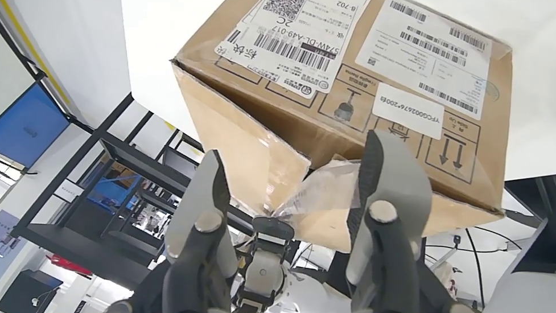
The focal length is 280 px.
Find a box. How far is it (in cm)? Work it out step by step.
Location: (309, 58)
Endpoints: (174, 68), (509, 110)
Size in pixels = √((509 − 174)² + (110 − 68)²) = 338 px
True size ≈ 24.2 cm
Depth = focal length × true size / size in pixels = 280 × 24.2 / 338 = 20.0 cm
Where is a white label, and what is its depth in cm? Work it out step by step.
Location: (411, 45)
Endpoints: (372, 27), (486, 81)
Size in pixels = √((486 − 372)² + (81 − 27)²) = 126 px
True size ≈ 9.8 cm
Depth = focal length × true size / size in pixels = 280 × 9.8 / 126 = 21.8 cm
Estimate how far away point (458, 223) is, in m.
0.20
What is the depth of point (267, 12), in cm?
20.0
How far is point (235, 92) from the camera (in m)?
0.17
